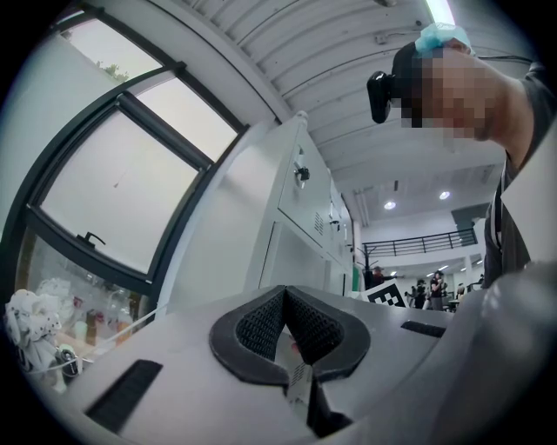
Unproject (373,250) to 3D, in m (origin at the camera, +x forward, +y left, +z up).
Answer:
(5.122, -4.117, -1.270)

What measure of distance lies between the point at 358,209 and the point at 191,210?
19.211 feet

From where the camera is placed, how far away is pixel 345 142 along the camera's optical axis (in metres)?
1.39

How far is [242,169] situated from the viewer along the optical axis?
0.46m

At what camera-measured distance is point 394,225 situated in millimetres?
4817

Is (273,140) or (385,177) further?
(385,177)

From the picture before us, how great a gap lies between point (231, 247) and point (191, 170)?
32.24 inches

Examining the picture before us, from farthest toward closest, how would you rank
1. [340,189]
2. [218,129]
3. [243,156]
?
1. [340,189]
2. [218,129]
3. [243,156]

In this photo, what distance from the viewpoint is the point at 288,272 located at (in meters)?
0.26

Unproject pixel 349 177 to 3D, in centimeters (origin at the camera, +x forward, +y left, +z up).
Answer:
(161.7, -91.8, 60.5)

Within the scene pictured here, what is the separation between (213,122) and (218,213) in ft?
3.58

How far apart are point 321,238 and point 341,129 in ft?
4.95

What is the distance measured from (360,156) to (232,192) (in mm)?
1793

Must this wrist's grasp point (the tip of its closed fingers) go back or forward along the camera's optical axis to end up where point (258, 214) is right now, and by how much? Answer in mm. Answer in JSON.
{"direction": "forward", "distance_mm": 130}

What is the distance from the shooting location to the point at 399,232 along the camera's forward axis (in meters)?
4.60

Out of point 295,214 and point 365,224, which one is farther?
point 365,224

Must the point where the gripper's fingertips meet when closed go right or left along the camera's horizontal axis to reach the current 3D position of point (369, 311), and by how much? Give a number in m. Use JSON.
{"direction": "right", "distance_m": 0.042}

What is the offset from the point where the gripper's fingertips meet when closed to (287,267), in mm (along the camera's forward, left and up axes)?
(152, -5, -39)

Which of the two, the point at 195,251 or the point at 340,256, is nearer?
the point at 195,251

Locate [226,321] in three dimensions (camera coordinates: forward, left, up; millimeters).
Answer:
(56, 28, -51)

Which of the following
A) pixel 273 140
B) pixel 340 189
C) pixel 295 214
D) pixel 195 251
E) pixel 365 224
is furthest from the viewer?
pixel 365 224

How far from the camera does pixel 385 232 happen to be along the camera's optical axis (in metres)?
5.01

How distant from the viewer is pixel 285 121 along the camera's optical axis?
1155 mm

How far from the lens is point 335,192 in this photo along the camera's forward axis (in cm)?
68.7

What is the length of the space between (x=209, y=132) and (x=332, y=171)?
64.52 inches

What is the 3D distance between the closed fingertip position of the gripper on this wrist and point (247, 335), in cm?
5.9

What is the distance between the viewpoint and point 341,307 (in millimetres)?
67
